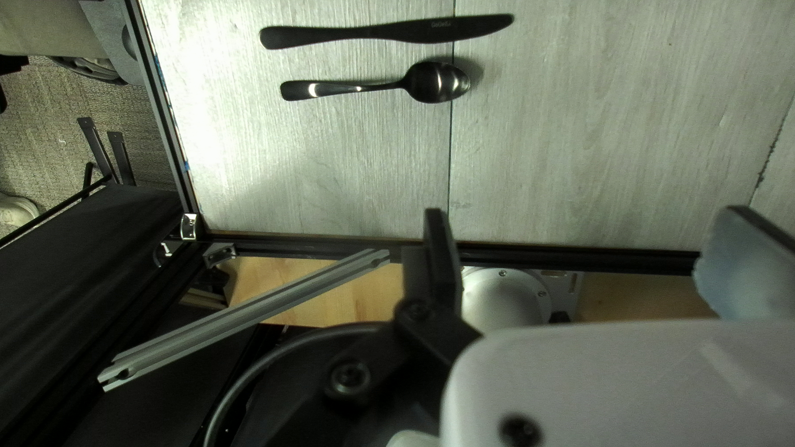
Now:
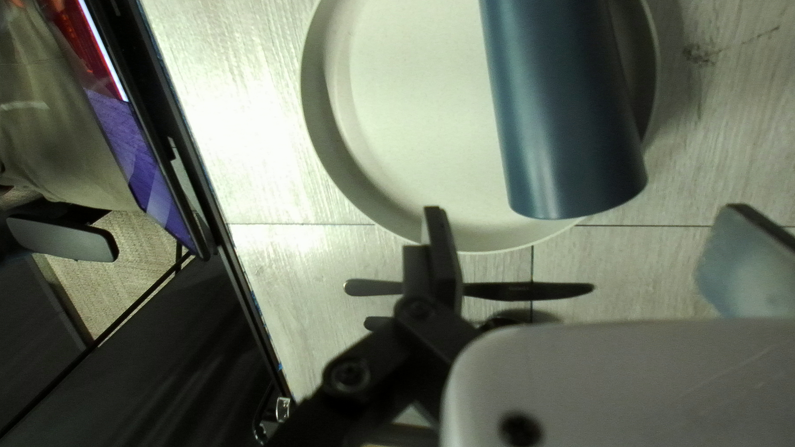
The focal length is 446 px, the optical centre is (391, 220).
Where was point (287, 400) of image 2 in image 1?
[193, 216]
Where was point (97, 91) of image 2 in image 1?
out of view
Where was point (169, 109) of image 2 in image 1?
out of view
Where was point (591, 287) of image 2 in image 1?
[511, 17]
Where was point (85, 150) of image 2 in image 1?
out of view
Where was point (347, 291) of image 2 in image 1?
[262, 42]
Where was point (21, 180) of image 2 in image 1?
out of view
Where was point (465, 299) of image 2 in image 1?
[386, 46]
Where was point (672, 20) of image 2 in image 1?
out of view
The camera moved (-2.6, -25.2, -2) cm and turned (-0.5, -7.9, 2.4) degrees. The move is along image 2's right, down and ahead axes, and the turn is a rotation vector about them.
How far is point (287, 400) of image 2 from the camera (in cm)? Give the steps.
Same point in image 1: (193, 216)
Lens distortion: small
Corrected for the turn = (193, 216) rotated by (0.5, 7.9, -2.4) degrees = (263, 219)
Shift in y = 219 - 400 = -181 px
Pixels from centre = 219 - 220 = -1 px
Depth = (focal length * move down - pixels from centre * move ahead) / shift = (446 * (-25.2) - (-1) * (-2)) / (-181) = (-11239.2 - 2) / (-181) = -11241.2 / (-181) = 62.1 cm
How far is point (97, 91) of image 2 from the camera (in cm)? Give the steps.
Same point in image 1: out of view, so can't triangulate
Depth by eye ~ 45.8 cm
